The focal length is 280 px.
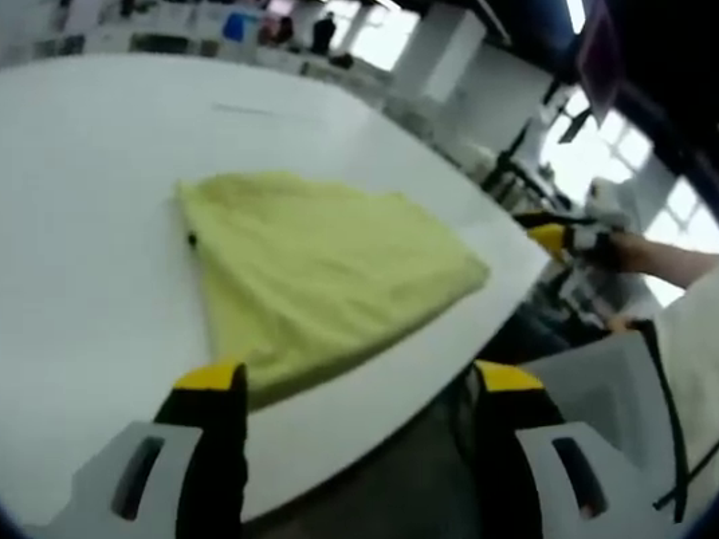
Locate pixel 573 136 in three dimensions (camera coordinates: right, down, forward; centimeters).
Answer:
(123.1, -72.7, 115.0)

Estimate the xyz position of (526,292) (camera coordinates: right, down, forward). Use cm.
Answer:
(29.4, 4.6, 44.2)

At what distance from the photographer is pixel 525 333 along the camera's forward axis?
0.810 m

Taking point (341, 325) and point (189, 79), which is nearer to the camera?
point (341, 325)

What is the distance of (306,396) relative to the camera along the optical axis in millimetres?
174

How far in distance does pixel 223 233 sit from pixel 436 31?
493.5cm

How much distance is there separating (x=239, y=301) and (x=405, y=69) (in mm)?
4971

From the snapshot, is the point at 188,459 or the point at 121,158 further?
the point at 121,158

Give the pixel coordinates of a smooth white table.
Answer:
[36, 242]

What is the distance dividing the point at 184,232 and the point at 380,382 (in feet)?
0.679

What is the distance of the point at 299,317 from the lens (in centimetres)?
17.9

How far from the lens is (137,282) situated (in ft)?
0.535

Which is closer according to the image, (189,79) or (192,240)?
(192,240)

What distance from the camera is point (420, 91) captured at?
12.259 ft

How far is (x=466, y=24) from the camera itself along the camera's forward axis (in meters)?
2.943

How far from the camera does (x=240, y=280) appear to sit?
17.2cm

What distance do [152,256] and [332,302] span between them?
15.0cm

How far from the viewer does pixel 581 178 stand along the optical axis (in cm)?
322.4
